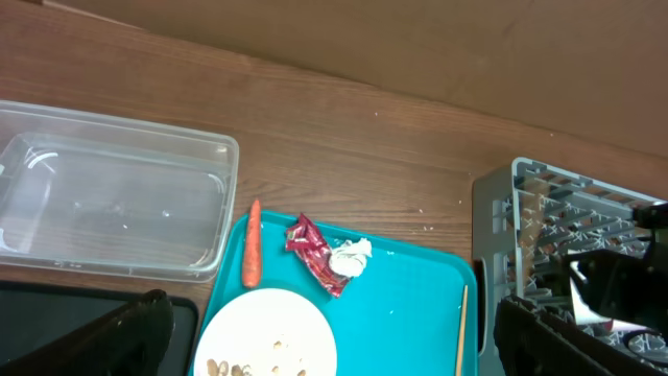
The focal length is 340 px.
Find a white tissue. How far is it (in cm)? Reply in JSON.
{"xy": [349, 256], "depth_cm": 51.7}
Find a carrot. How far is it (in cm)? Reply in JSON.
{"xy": [252, 267], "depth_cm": 48.0}
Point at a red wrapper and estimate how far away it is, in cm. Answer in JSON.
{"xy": [305, 241], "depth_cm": 50.9}
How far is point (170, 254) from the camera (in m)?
0.487
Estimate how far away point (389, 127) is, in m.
0.666
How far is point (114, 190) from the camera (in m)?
0.499
